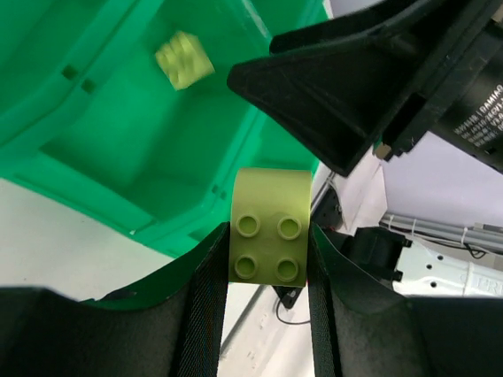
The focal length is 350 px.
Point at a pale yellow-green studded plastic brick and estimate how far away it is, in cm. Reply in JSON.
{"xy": [181, 57], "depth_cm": 27.4}
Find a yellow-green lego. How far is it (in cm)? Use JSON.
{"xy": [270, 215], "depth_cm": 13.5}
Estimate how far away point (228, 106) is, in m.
0.30
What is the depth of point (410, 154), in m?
0.69
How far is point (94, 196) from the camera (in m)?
0.22
